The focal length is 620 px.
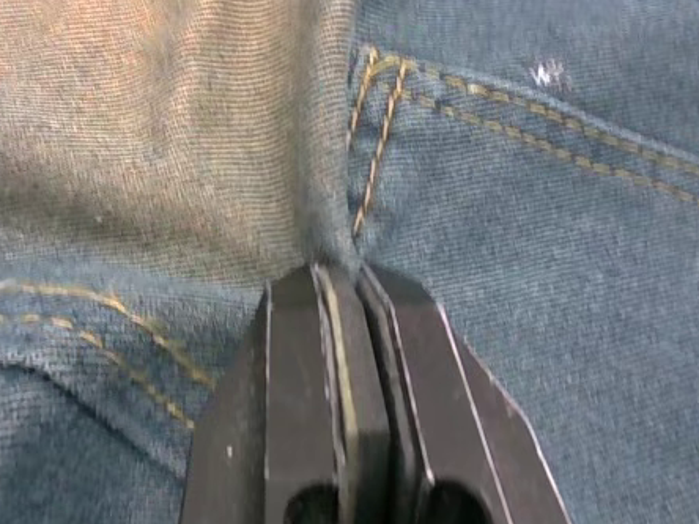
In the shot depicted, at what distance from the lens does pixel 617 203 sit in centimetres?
11.4

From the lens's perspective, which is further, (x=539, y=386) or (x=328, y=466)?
(x=539, y=386)

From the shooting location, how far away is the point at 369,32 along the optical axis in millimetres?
117

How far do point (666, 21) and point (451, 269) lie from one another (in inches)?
3.06

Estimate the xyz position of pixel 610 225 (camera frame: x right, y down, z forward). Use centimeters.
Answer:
(4.7, -0.7, 11.3)

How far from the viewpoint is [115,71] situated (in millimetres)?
109

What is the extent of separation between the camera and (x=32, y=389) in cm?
7.8

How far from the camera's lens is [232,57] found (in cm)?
11.3

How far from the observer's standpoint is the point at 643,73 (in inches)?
4.89

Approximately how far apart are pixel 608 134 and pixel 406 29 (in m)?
0.043

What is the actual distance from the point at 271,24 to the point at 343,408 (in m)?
0.082

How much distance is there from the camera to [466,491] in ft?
0.187

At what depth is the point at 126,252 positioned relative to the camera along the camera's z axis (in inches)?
3.72

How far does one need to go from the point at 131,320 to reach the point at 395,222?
0.045 metres

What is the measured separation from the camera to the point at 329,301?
74 mm

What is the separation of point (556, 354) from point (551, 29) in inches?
2.60

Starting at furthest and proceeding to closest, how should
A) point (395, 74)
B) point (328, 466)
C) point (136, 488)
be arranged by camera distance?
point (395, 74) → point (136, 488) → point (328, 466)

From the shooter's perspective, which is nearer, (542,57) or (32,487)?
(32,487)

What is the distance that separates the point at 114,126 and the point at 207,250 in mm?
28

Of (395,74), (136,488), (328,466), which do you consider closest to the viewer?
(328,466)

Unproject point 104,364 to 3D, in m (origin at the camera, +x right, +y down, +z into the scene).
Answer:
(-0.033, 0.014, 0.081)

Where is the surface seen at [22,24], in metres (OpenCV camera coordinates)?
(-0.060, -0.044, 0.110)
